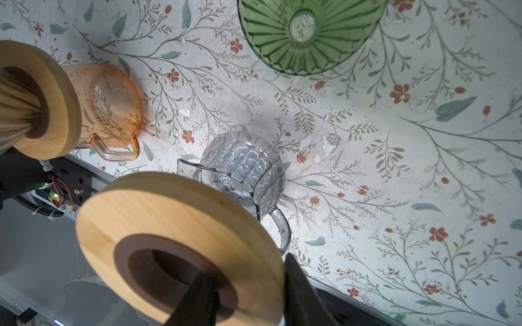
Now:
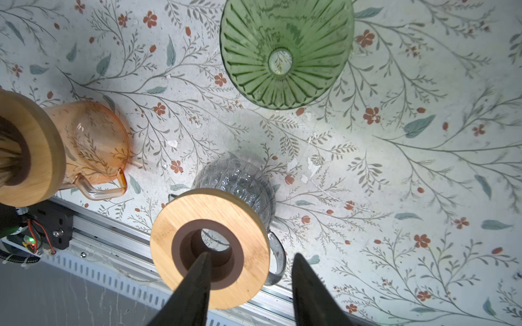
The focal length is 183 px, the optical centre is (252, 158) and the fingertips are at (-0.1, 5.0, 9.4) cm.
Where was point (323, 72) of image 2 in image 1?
[350, 34]
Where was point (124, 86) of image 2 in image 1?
[139, 49]
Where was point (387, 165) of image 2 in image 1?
[410, 150]
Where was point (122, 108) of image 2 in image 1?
[137, 73]
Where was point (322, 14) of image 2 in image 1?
out of view
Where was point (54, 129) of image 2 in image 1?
[70, 86]
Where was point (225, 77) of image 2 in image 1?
[241, 42]
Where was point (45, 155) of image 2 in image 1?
[62, 110]
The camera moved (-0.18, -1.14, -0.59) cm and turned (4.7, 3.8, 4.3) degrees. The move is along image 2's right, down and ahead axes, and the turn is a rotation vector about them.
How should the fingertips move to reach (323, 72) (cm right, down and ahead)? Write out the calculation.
Match in image 1: (350, 34)
Lens distortion: small
Corrected for the turn = (350, 34) rotated by (-4.7, -3.8, -4.3) degrees = (322, 52)
Parallax in y = 52 - 72 = -20 px
Pixels from centre = 52 - 158 = -106 px
Depth = (focal length * move down - pixels from centre * move ahead) / parallax = (183 * (-1.14) - (-106) * (-0.59)) / (-20) = (-208.62 - 62.54) / (-20) = -271.16 / (-20) = 13.6 cm
Right of the camera ~ 5.3 cm
Down from the camera ~ -6.0 cm
From the fingertips = (right, down, depth) - fingertips = (5.3, -6.0, 13.6) - (-0.1, 5.0, 9.4) = (5.4, -11.0, 4.2) cm
Between the fingers? no
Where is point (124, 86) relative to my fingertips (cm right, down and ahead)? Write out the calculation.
Match in image 1: (139, 49)
Lens distortion: small, but non-square pixels can throw off triangulation
Depth ~ 23.9 cm
Right of the camera ~ -16.7 cm
Down from the camera ~ -8.9 cm
From the fingertips = (right, down, depth) - fingertips = (-16.7, -8.9, 23.9) - (-0.1, 5.0, 9.4) = (-16.6, -13.9, 14.5) cm
Between the fingers? no
